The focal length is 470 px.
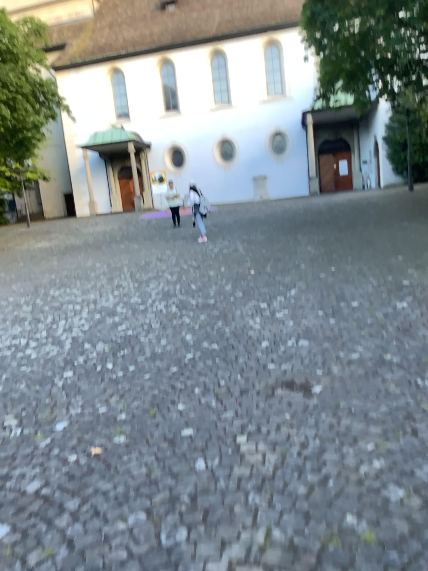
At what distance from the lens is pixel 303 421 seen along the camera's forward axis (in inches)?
114

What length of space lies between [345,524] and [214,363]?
2.29m

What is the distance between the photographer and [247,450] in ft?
8.58

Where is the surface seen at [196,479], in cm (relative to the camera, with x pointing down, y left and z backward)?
(101, 9, -238)

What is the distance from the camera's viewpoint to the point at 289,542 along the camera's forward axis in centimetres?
185

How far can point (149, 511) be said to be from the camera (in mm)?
2158

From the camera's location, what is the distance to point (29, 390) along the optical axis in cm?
405

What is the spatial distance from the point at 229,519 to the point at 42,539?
0.82m

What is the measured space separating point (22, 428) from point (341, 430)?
214 cm

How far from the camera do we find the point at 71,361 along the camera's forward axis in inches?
184

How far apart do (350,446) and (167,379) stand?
1758 mm

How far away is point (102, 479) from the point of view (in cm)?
246

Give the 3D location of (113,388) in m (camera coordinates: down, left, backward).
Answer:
(0.89, 0.81, -3.83)

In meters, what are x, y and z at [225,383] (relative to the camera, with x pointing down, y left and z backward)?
(0.81, -0.09, -3.66)

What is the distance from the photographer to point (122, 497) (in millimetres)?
2285

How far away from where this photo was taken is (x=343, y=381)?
3.45 m
